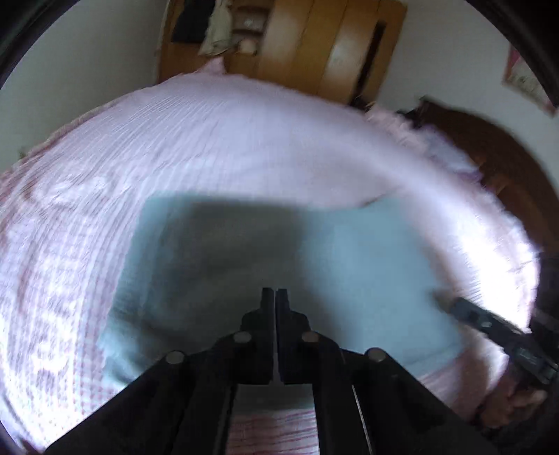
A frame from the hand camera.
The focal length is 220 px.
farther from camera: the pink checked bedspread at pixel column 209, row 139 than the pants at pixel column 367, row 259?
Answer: yes
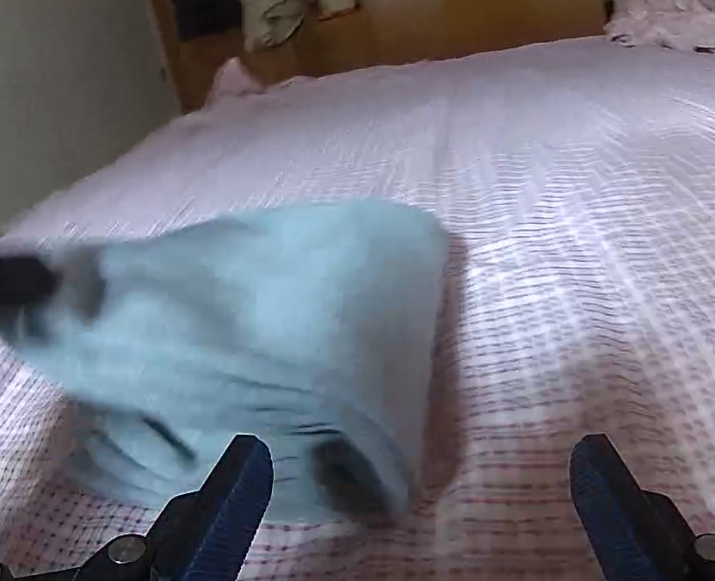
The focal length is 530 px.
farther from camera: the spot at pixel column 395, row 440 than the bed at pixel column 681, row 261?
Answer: no
